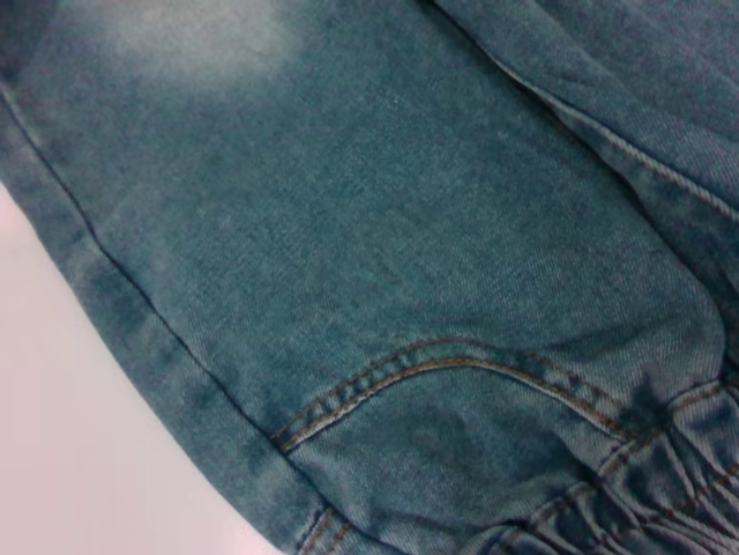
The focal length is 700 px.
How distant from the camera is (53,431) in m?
0.26

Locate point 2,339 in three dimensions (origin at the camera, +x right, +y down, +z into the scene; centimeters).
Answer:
(-14.7, 2.4, 27.6)

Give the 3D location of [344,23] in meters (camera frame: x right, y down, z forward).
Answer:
(-0.014, -0.106, 0.291)

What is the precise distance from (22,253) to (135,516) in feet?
0.39

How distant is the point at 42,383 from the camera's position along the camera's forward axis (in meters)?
0.27

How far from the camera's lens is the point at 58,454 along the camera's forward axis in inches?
10.12

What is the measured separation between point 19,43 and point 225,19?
101 millimetres

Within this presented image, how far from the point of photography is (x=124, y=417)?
0.26m

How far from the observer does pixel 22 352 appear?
0.896 ft

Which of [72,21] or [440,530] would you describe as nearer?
[440,530]

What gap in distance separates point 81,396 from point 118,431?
0.02m

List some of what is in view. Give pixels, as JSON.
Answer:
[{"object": "gathered waist", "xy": [658, 498]}]

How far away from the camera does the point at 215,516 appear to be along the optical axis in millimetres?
240

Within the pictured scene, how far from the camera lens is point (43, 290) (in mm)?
281

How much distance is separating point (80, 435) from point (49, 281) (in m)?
0.07

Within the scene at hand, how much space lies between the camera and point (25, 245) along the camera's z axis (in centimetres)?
29.0
